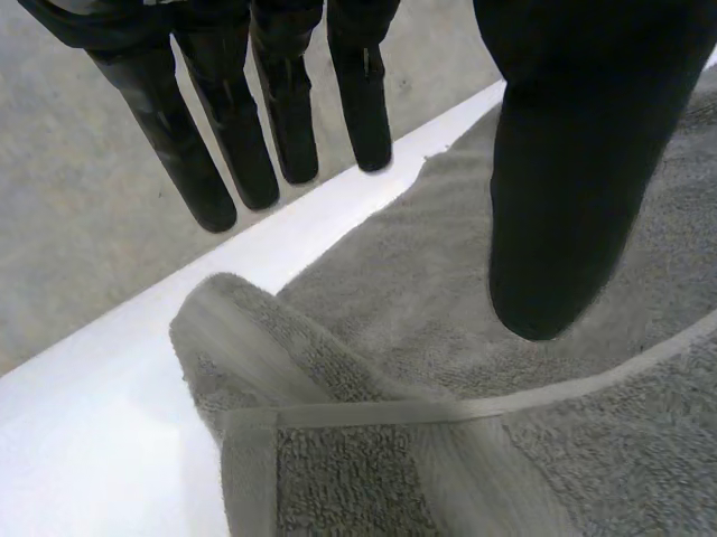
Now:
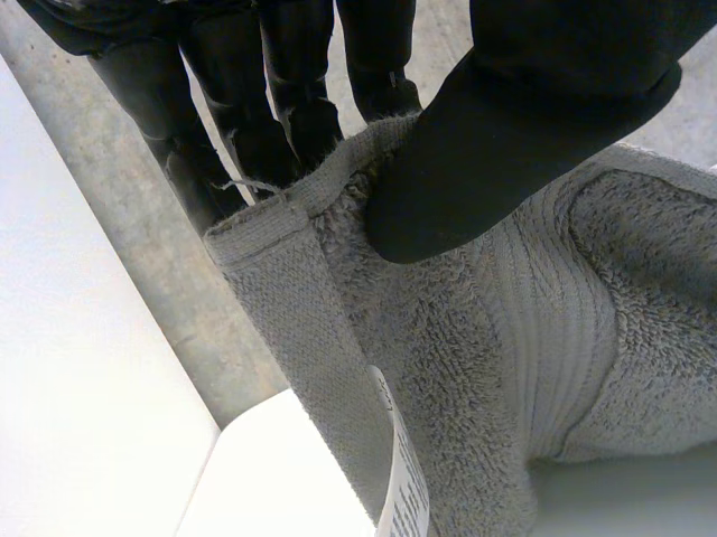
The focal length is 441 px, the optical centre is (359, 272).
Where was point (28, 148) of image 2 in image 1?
out of view
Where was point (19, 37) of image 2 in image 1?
out of view
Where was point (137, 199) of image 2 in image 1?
out of view
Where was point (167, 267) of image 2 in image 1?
out of view
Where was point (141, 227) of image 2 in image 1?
out of view
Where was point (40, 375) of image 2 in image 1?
out of view
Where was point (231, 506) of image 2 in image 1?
out of view
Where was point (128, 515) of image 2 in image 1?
out of view
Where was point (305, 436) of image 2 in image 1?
[47, 412]
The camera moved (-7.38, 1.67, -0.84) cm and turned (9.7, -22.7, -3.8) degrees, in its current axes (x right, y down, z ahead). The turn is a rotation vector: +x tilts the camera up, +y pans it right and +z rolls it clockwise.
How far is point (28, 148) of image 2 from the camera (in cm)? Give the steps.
Match in image 1: out of view, so can't triangulate
Estimated depth: about 50.9 cm
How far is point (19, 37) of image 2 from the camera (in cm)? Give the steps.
Match in image 1: out of view, so can't triangulate
Estimated depth: about 57.2 cm
